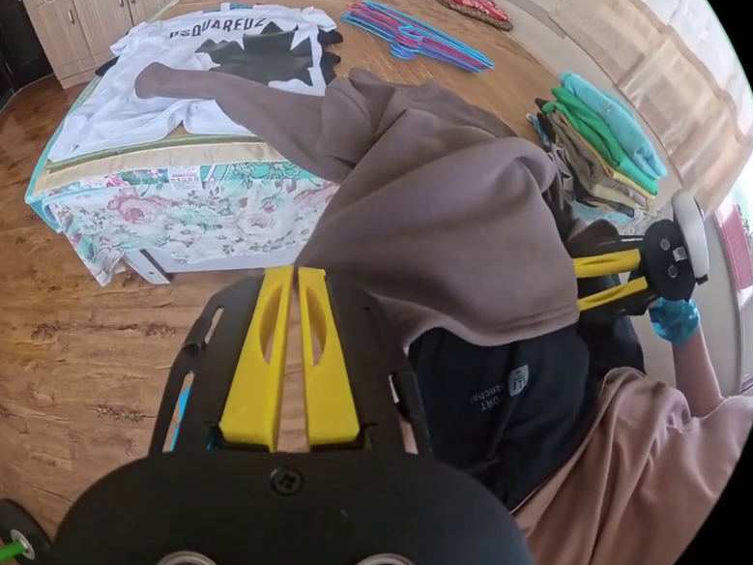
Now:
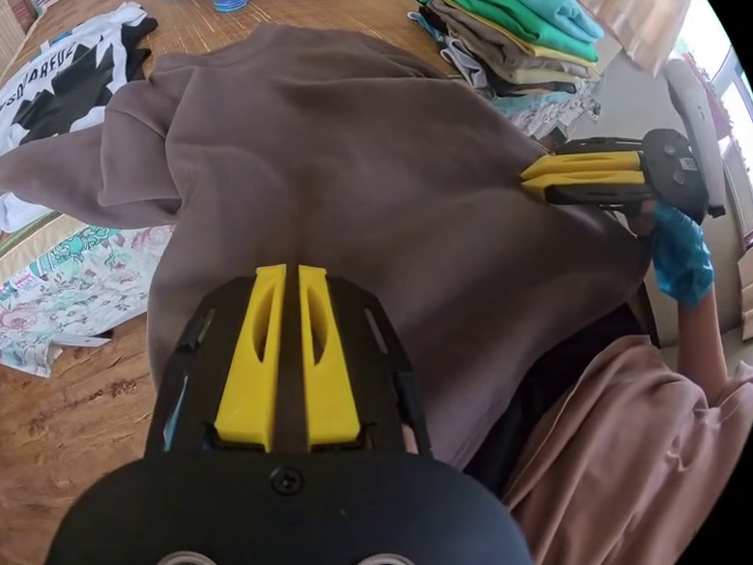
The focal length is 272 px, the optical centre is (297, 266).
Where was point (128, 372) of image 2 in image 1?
[172, 319]
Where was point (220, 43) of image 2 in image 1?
[398, 80]
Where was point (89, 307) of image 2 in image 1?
[205, 233]
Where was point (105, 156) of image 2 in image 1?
[329, 118]
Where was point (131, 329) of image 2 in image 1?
[196, 281]
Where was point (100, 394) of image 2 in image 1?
[132, 328]
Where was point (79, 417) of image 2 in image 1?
[99, 341]
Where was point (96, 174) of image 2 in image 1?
[304, 127]
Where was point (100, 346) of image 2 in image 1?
[155, 285]
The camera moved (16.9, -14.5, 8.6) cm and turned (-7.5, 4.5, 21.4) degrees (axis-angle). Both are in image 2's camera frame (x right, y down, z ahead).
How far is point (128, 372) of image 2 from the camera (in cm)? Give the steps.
In image 1: (172, 319)
Lens distortion: too large to triangulate
Depth by eye ~ 83.2 cm
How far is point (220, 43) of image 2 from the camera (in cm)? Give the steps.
In image 1: (398, 80)
Lens distortion: too large to triangulate
Depth by eye ~ 43.6 cm
